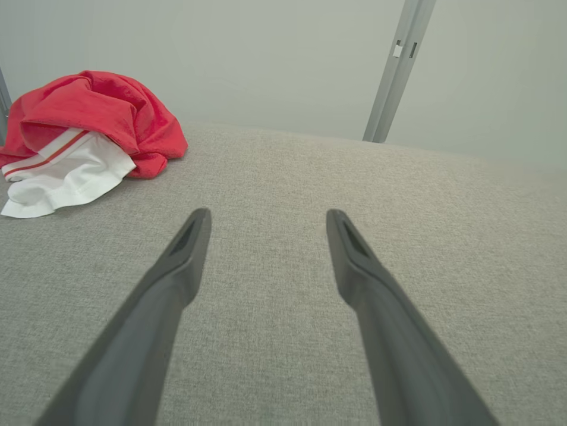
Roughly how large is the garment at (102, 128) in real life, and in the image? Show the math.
Physical span ≈ 17.5 cm
Edges: (1, 169), (164, 105)
Span in pixels = sqrt((164 - 1)^2 + (169 - 105)^2) = 175 px
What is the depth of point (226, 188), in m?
0.29
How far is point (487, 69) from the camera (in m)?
0.69
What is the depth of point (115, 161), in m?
0.26
